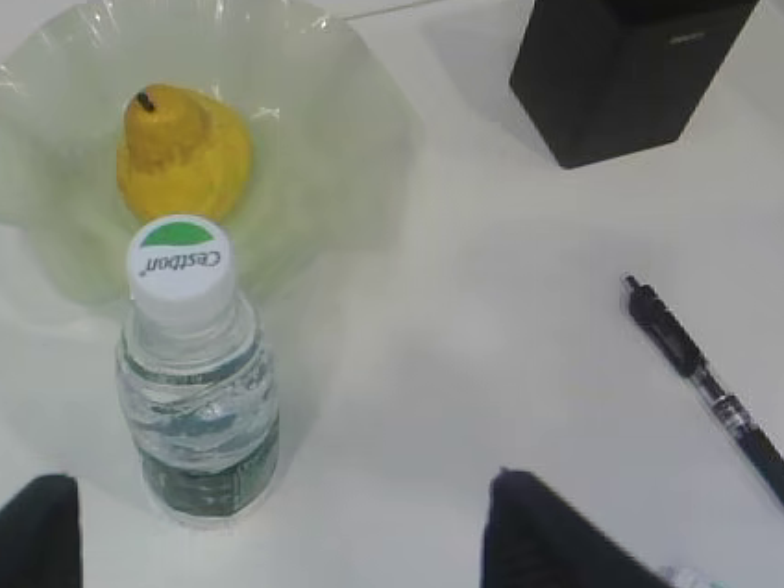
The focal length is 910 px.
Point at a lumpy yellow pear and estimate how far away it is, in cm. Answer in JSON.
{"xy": [182, 159], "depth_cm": 43.2}
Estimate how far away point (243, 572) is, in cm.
39.1
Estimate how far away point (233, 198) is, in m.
0.466
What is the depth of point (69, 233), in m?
0.460
